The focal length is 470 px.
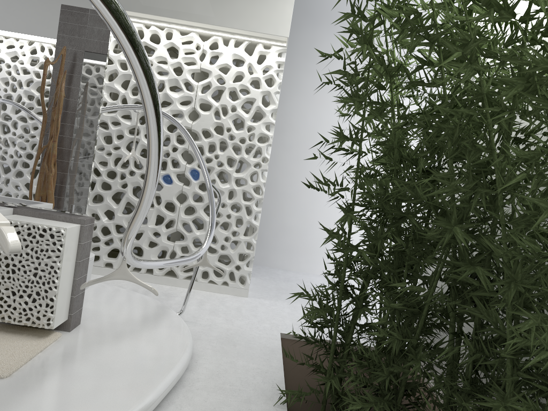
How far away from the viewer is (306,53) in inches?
315

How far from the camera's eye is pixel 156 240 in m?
5.86

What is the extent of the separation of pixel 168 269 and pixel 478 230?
433cm

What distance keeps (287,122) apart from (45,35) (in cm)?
493

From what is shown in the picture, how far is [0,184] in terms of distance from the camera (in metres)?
3.57

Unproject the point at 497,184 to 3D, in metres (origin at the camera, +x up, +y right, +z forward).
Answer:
(0.09, 0.92, 1.95)

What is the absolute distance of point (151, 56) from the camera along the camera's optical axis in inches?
236

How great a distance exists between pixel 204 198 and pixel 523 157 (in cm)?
490

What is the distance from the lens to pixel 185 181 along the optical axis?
21.4 ft

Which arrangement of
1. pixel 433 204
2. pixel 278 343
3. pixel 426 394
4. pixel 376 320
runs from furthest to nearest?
pixel 376 320, pixel 278 343, pixel 426 394, pixel 433 204

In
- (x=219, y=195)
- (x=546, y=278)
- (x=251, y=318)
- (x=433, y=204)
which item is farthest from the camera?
(x=251, y=318)

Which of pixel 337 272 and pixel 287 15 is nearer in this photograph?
pixel 337 272

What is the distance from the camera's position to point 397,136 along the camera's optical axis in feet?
10.9

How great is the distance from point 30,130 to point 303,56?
5380mm

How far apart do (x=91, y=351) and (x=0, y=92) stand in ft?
6.62

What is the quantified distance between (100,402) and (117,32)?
2132 millimetres

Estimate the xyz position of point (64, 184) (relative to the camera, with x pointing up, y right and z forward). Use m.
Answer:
(0.16, -1.58, 3.58)

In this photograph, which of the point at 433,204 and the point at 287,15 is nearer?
the point at 433,204

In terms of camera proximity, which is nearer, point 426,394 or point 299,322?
point 426,394

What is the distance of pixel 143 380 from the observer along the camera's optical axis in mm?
2940

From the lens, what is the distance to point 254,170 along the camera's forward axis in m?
5.83

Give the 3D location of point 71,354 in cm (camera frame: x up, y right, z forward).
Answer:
(-99, -134, 315)

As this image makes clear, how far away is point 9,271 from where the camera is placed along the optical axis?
10.6 ft
